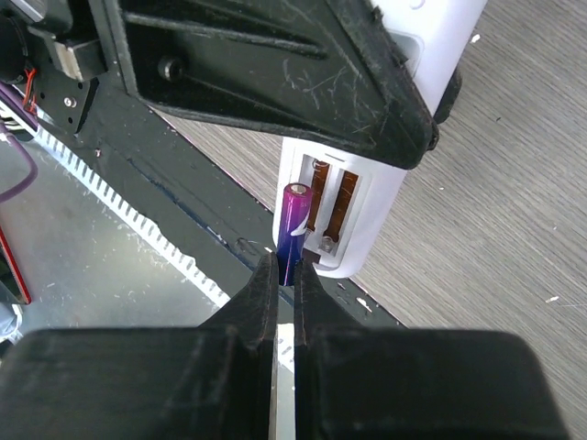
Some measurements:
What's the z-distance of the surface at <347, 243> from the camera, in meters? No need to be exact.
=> 0.14 m
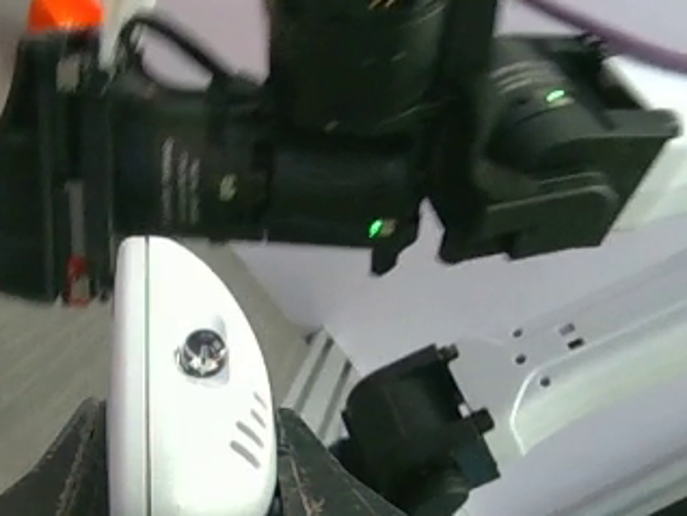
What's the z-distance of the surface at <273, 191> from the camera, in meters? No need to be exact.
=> 0.30 m
